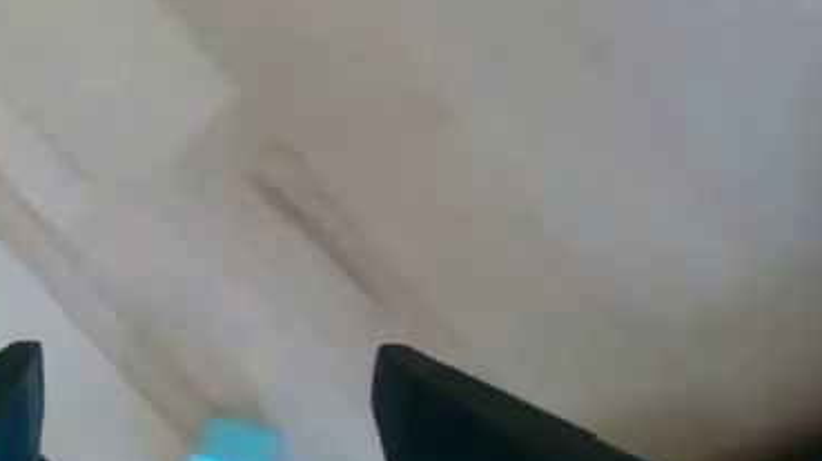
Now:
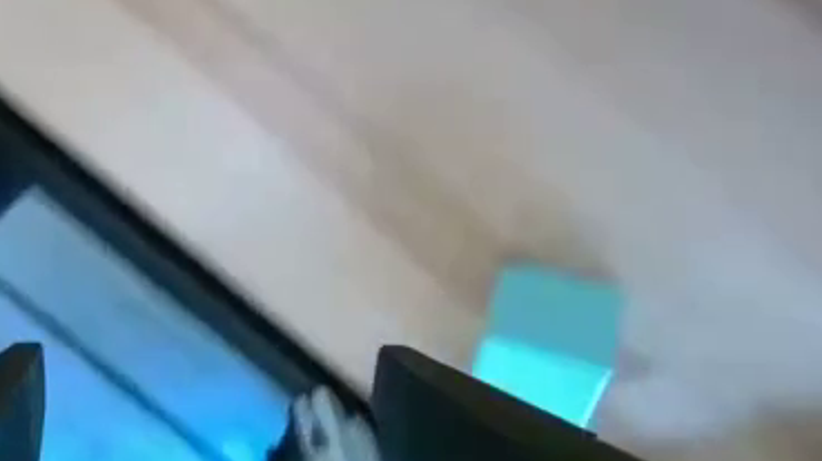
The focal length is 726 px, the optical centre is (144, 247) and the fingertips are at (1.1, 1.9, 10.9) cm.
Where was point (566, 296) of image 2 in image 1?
[249, 440]
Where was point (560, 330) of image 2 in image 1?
[244, 459]
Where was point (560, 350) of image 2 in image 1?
out of view
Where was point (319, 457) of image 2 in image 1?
out of view
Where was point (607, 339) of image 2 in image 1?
out of view
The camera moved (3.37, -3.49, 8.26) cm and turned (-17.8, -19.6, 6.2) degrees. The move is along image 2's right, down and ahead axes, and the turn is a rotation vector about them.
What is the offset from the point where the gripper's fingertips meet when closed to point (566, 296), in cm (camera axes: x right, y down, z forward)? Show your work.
In image 1: (249, 440)
Lens distortion: small
Without the rotation = (249, 440) rotated by (17.8, 19.6, -6.2) degrees = (531, 189)
Shift in y = 189 - 296 = -107 px
Pixels from centre = 189 - 247 = -58 px
Depth = (focal length * move down - pixels from centre * move ahead) / shift = (726 * (-3.49) - (-58) * 8.26) / (-107) = (-2533.74 - (-479.08)) / (-107) = -2054.66 / (-107) = 19.2 cm
Right of the camera = (x - centre x) * depth / focal length = (566 - 144) * 19.2 / 726 = 11.2 cm
Down from the camera = (y - centre y) * depth / focal length = (296 - 247) * 19.2 / 726 = 1.3 cm
From the fingertips = (right, down, depth) - fingertips = (11.2, 1.3, 19.2) - (1.1, 1.9, 10.9) = (10.1, -0.6, 8.3) cm
Would closing now pinch that exact spot? no
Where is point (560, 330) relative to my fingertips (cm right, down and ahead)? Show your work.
In image 1: (244, 459)
Lens distortion: small
Without the rotation = (244, 459) rotated by (17.8, 19.6, -6.2) degrees = (525, 210)
Shift in y = 210 - 330 = -120 px
Pixels from centre = 210 - 247 = -37 px
Depth = (focal length * move down - pixels from centre * move ahead) / shift = (726 * (-3.49) - (-37) * 8.26) / (-120) = (-2533.74 - (-305.62)) / (-120) = -2228.12 / (-120) = 18.6 cm
Right of the camera = (x - centre x) * depth / focal length = (560 - 144) * 18.6 / 726 = 10.7 cm
Down from the camera = (y - centre y) * depth / focal length = (330 - 247) * 18.6 / 726 = 2.1 cm
From the fingertips = (right, down, depth) - fingertips = (10.7, 2.1, 18.6) - (1.1, 1.9, 10.9) = (9.6, 0.2, 7.7) cm
Would closing now pinch that exact spot? no
